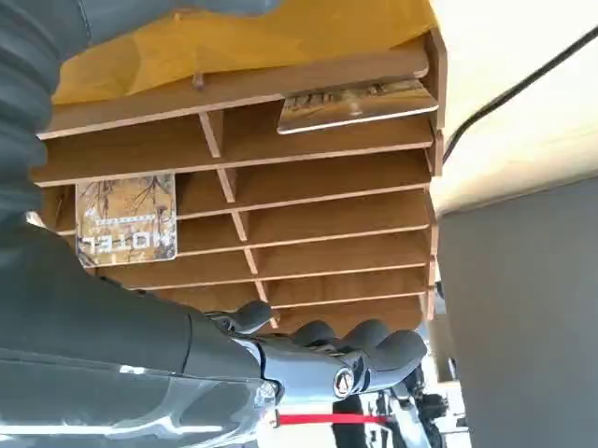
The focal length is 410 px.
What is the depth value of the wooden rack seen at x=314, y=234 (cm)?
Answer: roughly 22.3 centimeters
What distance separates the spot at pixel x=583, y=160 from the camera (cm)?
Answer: roughly 33.1 centimeters
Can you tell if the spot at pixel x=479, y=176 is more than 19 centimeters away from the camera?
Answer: yes
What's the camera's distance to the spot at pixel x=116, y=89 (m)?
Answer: roughly 0.193 meters
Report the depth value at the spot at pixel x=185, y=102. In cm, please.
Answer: roughly 18.2 centimeters
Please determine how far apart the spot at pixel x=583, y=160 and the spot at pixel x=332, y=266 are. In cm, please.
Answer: roughly 25.4 centimeters
